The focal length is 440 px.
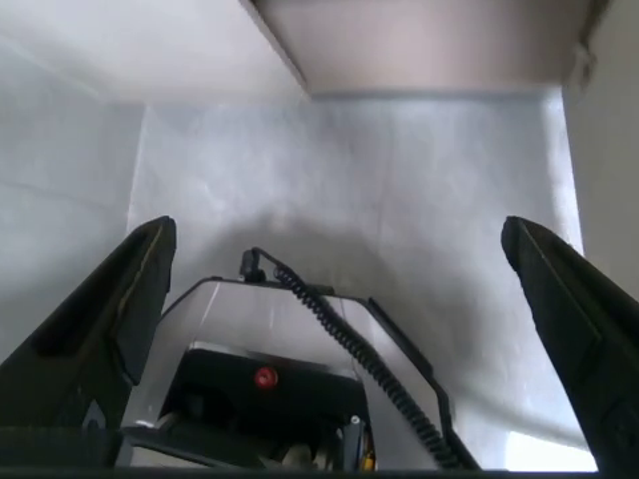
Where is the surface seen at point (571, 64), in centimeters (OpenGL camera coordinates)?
(32.0, 22.3, -55.8)

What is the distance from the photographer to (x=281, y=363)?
22.51 inches

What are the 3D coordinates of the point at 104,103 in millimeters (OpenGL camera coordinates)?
(-431, 273, -859)

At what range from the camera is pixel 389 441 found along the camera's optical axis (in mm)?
527

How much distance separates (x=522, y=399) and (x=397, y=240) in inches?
13.01

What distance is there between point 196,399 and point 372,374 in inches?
9.73

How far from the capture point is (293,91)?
2.352 feet

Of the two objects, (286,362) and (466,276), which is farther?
(466,276)

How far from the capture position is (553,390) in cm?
70.3

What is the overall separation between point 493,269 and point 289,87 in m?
0.451

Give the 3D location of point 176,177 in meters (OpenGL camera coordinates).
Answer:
(-0.309, 0.134, -0.933)

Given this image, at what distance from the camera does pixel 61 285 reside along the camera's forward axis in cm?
82.7

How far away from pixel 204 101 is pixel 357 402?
60.7 cm

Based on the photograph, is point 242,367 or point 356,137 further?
point 356,137

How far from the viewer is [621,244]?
436 mm

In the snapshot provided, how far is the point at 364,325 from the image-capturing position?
1.801ft

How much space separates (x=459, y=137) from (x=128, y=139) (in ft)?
2.229

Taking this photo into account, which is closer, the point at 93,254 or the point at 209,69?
the point at 209,69

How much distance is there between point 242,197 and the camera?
0.885m

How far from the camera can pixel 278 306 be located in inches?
22.77

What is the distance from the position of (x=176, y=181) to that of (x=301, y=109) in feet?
1.023
